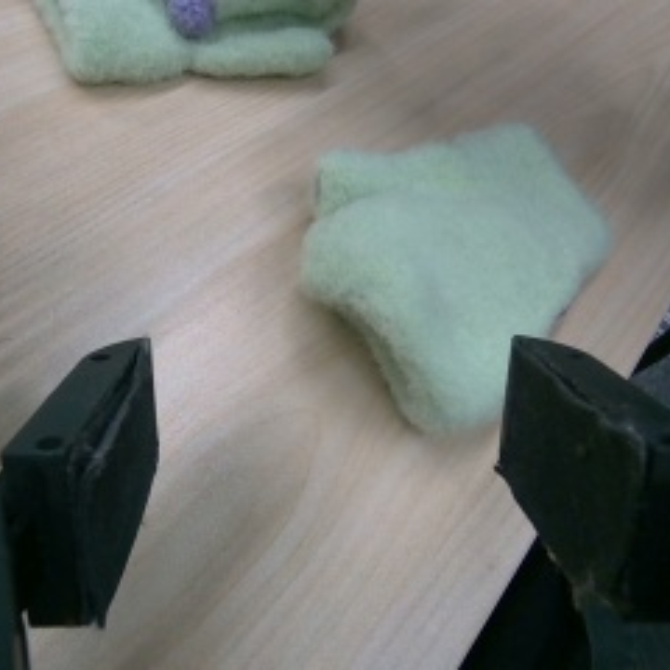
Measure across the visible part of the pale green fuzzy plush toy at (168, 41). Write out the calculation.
Physical size ≈ 9.3 cm
Edges: (54, 41), (330, 41)
Apparent size = 330 − 54 = 276 px
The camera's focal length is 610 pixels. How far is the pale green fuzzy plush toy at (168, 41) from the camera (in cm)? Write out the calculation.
Depth = focal length × physical size / apparent size = 610 × 9.3 / 276 = 20.6 cm
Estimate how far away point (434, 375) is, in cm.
15.1
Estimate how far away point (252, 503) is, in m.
0.142
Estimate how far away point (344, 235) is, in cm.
15.7
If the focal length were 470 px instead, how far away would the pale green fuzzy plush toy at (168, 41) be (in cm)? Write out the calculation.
Depth = focal length × physical size / apparent size = 470 × 9.3 / 276 = 15.8 cm
